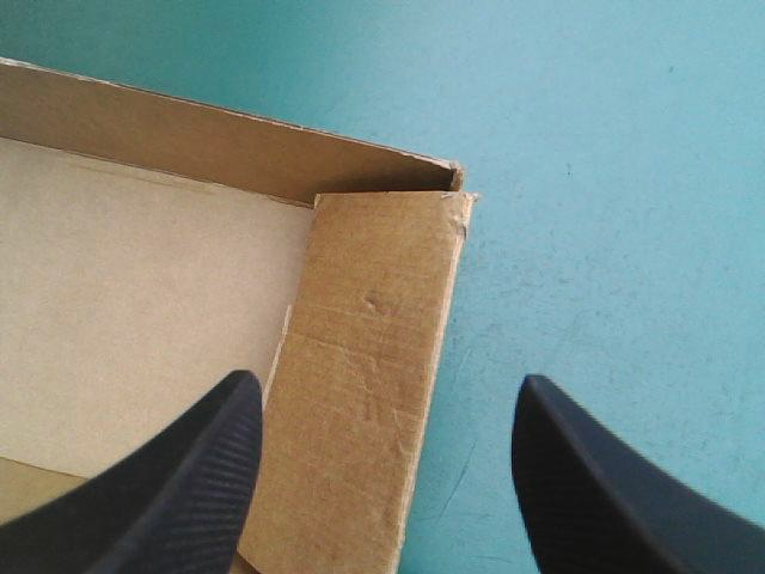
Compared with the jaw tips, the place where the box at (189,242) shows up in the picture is higher.
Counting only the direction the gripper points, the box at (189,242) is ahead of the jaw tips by 0.225 m.
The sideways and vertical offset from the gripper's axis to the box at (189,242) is 0.114 m to the left and 0.040 m down.
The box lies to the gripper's left.
